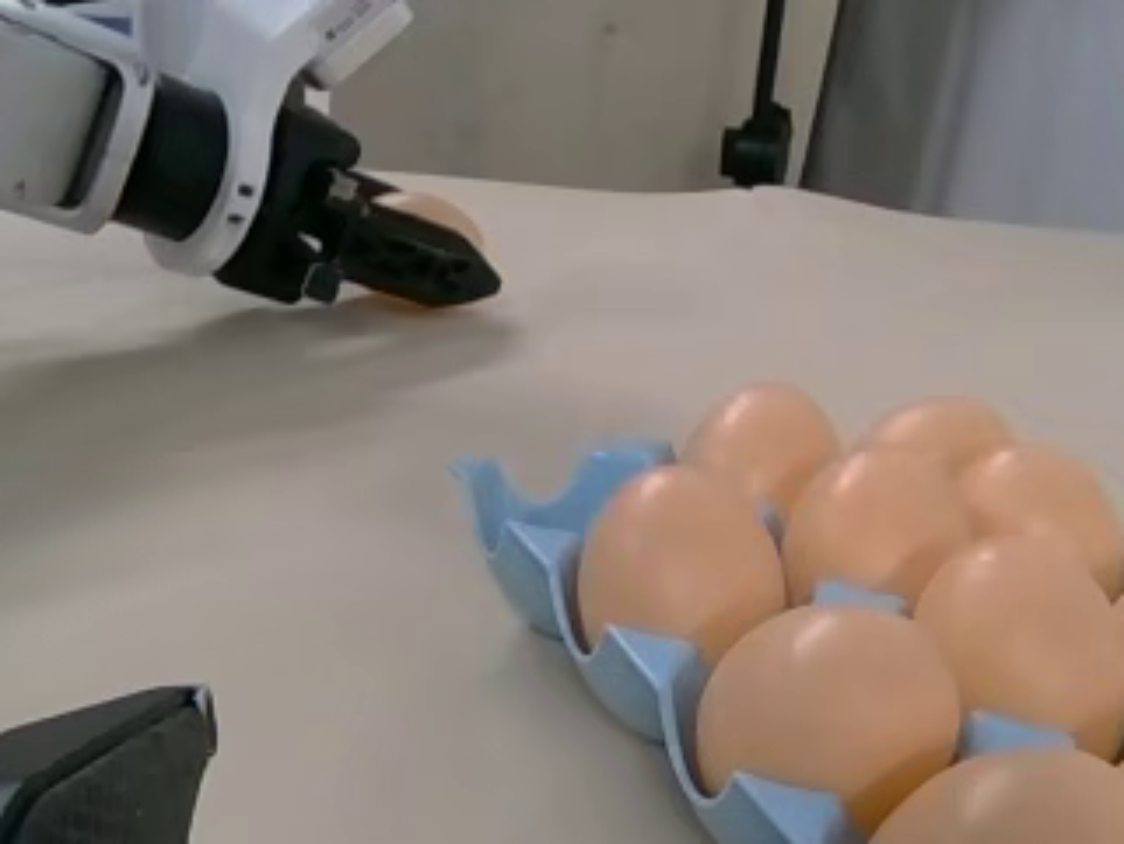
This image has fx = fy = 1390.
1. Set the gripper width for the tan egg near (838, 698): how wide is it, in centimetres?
4 cm, roughly.
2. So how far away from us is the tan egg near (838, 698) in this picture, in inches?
Around 9 in.
